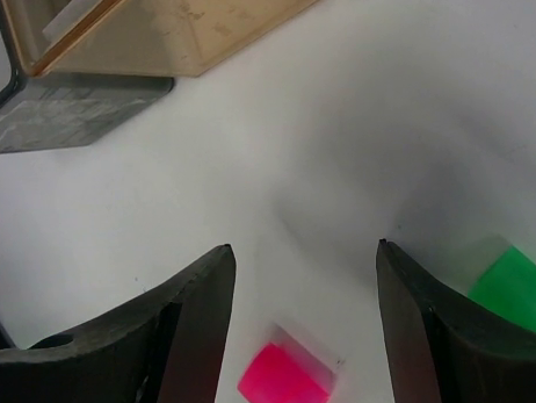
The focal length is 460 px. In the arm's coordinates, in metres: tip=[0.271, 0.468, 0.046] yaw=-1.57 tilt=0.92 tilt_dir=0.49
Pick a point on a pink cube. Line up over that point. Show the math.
Pink cube: pixel (285, 389)
Where the gripper would land: (327, 245)
Error right in the image ≈ -0.014 m
Error up in the image ≈ -0.054 m
Image right, in the arm's axes = (cos(yaw), sin(yaw)) = (cos(-1.57), sin(-1.57)) = (0.001, -1.000)
Image up, in the arm's axes = (-sin(yaw), cos(yaw)) = (1.000, 0.001)
Move = error right × image right + error up × image up = -0.014 × (0.001, -1.000) + (-0.054) × (1.000, 0.001) = (-0.054, 0.014) m
Target = tip + move = (0.271, 0.468) + (-0.054, 0.014) = (0.217, 0.482) m
Distance to move = √((-0.054)² + 0.014²) = 0.056 m
Lined up before the move (within 0.02 m)? 0.056 ≥ 0.02, so no
